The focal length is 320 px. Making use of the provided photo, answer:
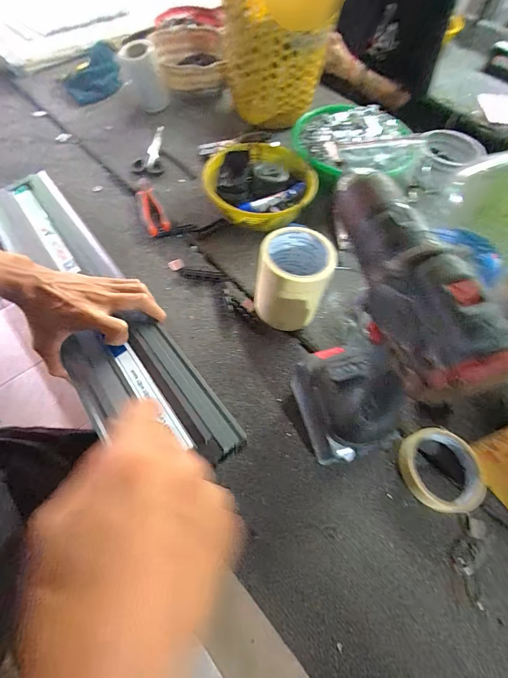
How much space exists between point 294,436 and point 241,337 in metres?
0.16

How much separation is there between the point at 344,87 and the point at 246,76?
1.286ft

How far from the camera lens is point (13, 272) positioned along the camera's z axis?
351 mm

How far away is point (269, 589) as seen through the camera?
34.2 centimetres

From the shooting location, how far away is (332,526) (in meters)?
0.37

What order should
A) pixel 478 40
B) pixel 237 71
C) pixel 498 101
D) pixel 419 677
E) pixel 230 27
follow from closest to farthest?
pixel 419 677
pixel 230 27
pixel 237 71
pixel 498 101
pixel 478 40

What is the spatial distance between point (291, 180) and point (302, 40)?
26.3cm

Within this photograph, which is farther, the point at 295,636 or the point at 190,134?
the point at 190,134

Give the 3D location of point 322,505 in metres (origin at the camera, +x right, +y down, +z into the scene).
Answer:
(0.081, 0.196, 0.378)

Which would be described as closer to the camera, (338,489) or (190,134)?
(338,489)

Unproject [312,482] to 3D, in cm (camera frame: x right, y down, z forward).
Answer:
(7.1, 17.4, 38.8)

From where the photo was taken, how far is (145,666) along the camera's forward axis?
0.11 m

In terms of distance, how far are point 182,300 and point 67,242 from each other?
193 millimetres

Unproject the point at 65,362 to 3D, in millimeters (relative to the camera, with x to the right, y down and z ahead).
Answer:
(-215, 27, 364)

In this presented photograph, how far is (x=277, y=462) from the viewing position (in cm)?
40.0

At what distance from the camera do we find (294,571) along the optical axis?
1.145 feet

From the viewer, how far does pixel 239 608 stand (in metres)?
1.13

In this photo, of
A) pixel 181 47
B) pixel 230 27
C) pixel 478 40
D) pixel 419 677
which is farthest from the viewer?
pixel 478 40

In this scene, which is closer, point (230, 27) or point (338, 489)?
point (338, 489)

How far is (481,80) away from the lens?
4.058 ft

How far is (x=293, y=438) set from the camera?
412 mm

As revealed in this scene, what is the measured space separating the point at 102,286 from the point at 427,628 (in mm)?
505

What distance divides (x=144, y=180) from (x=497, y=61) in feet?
4.71
